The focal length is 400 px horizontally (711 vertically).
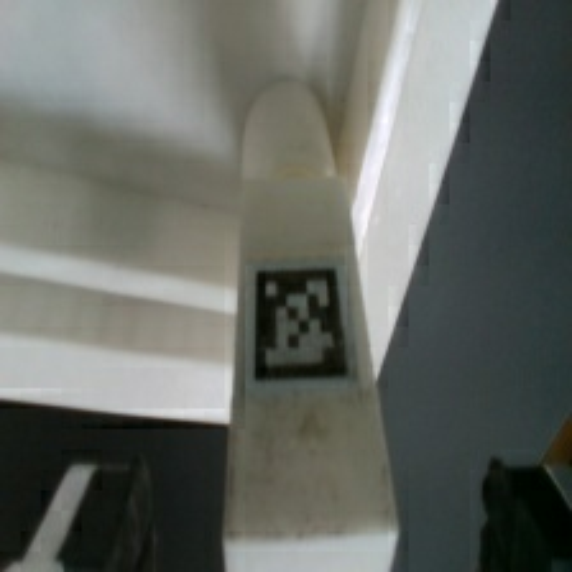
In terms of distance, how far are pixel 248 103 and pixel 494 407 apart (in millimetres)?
177

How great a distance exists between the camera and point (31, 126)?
0.468 feet

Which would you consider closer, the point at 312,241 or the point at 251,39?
the point at 312,241

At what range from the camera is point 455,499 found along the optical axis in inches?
10.59

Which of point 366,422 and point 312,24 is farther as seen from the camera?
point 312,24

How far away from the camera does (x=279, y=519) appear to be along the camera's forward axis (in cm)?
7.2

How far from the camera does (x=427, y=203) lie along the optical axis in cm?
13.6

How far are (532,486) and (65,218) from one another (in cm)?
14.4

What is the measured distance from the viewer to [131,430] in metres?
0.211

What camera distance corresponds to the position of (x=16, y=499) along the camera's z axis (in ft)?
0.733

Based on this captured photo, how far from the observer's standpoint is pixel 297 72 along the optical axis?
0.143 meters

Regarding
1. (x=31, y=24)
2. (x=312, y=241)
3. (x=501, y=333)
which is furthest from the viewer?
(x=501, y=333)

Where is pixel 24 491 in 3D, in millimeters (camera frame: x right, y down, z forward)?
(-146, 65, 222)

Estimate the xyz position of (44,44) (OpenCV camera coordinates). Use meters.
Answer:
(-0.080, -0.044, 0.132)

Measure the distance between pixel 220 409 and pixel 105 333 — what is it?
0.155 feet

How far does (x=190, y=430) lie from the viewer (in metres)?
0.216

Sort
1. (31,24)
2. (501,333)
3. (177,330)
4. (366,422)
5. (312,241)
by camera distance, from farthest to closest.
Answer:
1. (501,333)
2. (177,330)
3. (31,24)
4. (312,241)
5. (366,422)

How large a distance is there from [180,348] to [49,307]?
0.047 m

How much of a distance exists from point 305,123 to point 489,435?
0.179 m

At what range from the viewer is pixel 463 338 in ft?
0.681

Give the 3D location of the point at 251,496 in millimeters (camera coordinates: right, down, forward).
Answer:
(-7, 22, 74)

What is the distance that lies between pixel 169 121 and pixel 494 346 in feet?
0.567
